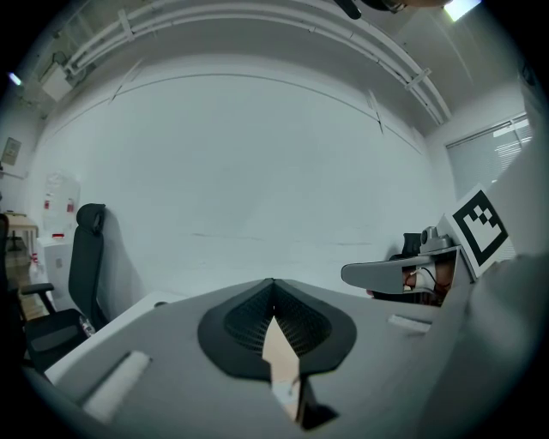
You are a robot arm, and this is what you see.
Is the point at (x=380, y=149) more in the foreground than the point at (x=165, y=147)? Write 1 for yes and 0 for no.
0
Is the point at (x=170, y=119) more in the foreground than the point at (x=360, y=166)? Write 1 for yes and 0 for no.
1
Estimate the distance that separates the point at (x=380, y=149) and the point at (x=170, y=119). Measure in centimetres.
about 152.0 cm
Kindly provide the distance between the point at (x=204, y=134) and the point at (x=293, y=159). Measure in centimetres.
about 50.2 cm
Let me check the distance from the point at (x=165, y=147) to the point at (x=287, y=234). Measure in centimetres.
about 81.1 cm
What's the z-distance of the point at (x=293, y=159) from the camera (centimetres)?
about 65.5 cm
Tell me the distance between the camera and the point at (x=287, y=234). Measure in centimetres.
about 61.9 cm
